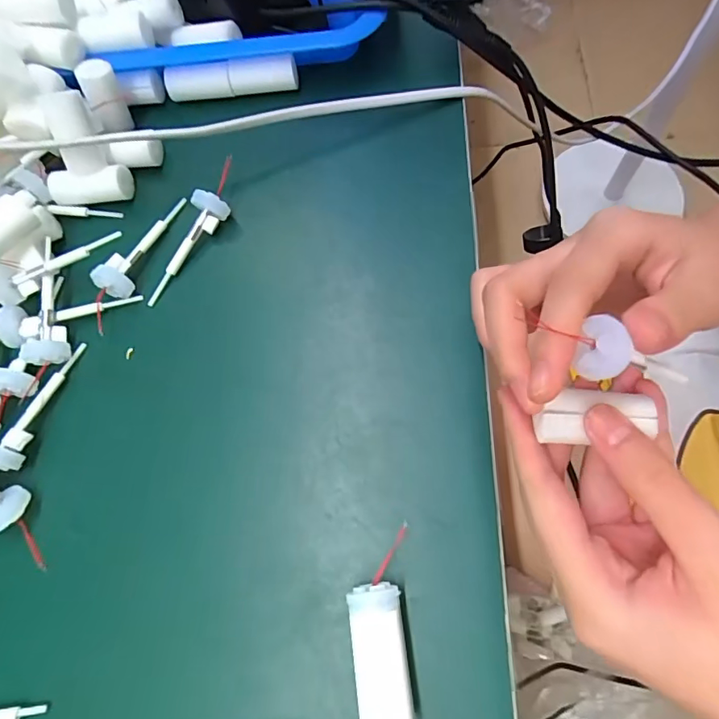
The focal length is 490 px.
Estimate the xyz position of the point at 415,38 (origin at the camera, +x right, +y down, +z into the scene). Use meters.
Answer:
(0.035, -0.202, 0.288)

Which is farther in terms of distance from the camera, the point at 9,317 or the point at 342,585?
the point at 9,317

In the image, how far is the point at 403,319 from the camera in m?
0.253

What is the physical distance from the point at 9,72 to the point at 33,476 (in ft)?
0.663

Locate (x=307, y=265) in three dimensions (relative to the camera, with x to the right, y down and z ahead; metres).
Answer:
(-0.028, -0.053, 0.271)

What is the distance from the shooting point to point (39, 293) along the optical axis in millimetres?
261

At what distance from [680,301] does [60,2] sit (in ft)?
1.126

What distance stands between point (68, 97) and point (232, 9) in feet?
0.355

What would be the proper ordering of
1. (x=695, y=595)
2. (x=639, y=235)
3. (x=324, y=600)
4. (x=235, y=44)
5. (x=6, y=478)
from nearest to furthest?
1. (x=695, y=595)
2. (x=639, y=235)
3. (x=324, y=600)
4. (x=6, y=478)
5. (x=235, y=44)

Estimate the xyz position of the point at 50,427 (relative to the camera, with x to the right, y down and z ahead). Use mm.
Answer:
(-150, 32, 252)

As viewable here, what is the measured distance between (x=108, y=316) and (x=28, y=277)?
0.137 ft

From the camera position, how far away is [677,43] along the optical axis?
142.1cm

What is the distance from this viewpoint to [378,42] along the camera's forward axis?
291mm

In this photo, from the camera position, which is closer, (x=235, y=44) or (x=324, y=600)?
(x=324, y=600)

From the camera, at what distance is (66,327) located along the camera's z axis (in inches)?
10.31

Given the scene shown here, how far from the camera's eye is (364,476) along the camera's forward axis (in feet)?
0.752

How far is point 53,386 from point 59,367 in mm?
12

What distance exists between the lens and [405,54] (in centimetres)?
30.0

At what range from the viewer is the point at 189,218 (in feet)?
0.916

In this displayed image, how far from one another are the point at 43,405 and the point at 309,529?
0.475 ft

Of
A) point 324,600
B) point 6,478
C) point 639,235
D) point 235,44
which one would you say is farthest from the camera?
point 235,44

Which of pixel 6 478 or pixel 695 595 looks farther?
pixel 6 478

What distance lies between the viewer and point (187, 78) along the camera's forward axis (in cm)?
29.0
